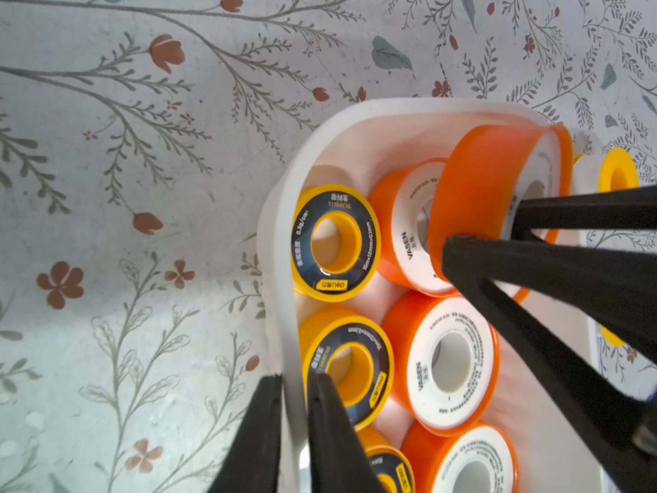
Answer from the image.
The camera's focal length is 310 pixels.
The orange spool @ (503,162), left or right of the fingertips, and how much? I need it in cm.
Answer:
7.0 to the right
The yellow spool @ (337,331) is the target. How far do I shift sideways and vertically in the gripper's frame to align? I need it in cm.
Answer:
1.6 to the right, 2.1 down
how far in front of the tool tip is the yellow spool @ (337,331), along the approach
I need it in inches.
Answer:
1.7
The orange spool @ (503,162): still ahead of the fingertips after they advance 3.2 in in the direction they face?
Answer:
no
